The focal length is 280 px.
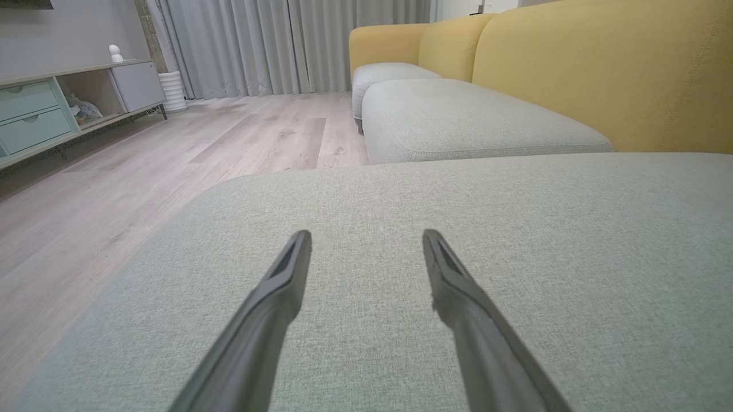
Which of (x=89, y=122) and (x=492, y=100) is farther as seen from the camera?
(x=89, y=122)

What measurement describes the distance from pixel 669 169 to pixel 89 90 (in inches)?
118.52

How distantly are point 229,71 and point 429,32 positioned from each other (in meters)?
2.411

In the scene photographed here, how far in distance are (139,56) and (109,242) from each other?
2.622 m

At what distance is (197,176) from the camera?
1.386 m

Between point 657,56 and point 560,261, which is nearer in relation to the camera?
point 560,261

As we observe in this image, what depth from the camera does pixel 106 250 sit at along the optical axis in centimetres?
90.1

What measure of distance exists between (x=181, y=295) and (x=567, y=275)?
0.330 meters

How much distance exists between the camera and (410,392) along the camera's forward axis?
0.549 ft

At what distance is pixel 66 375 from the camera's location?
7.36 inches

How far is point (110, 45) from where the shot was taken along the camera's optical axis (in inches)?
83.42

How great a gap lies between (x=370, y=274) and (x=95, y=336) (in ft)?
0.753

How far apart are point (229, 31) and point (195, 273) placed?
383.5 centimetres

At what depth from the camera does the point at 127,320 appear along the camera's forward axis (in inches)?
8.78

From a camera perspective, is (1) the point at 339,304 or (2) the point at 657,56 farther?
(2) the point at 657,56

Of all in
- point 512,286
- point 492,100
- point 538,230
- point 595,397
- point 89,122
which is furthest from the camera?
point 89,122

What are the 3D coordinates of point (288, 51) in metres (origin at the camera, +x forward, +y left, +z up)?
(3.257, 0.912, 1.971)

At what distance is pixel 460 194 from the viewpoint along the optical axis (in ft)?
1.128

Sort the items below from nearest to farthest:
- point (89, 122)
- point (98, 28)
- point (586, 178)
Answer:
point (586, 178), point (89, 122), point (98, 28)

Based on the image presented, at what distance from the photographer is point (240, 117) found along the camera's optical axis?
249.2 cm

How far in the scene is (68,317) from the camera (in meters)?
0.668

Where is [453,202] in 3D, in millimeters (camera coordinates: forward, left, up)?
(330, -103, 19)

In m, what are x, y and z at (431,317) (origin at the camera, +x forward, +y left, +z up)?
(0.205, -0.048, -0.073)
